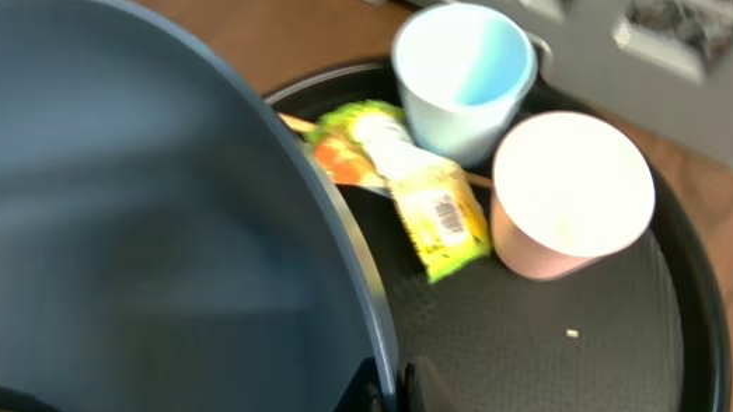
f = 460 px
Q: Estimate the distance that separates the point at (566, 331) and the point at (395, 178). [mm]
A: approx 140 mm
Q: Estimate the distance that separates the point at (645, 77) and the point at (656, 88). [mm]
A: Around 11 mm.
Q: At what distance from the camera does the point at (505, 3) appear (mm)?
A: 315 mm.
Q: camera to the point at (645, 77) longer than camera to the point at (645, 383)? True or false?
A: true
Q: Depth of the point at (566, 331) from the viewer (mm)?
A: Estimated at 267 mm.
